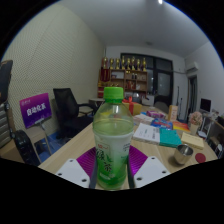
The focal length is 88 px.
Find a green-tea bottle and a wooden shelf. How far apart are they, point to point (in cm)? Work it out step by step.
Green-tea bottle: at (113, 135), depth ≈ 9.0 cm
Wooden shelf: at (126, 77), depth ≈ 298.0 cm
Offset across the image ≈ 135.6 cm
Depth offset = 298.0 − 9.0 = 289.0 cm
Distance = √(offset across the image² + depth offset²) = √(135.6² + 289.0²) = 319.2 cm
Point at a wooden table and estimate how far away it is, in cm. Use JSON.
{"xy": [70, 150], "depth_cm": 26.0}
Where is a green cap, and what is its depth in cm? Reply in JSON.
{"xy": [114, 93], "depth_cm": 9.9}
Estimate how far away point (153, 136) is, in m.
0.377
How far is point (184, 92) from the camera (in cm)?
269.2
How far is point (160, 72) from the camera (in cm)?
280.4
